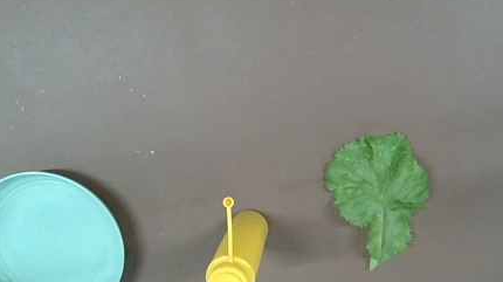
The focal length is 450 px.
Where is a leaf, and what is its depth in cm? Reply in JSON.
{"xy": [376, 180], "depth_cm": 54.3}
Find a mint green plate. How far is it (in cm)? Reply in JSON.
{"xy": [46, 250], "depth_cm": 57.8}
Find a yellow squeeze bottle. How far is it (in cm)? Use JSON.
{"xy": [233, 268], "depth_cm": 28.7}
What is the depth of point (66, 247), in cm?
57.6
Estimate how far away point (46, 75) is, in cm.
53.5
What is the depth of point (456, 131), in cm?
53.5
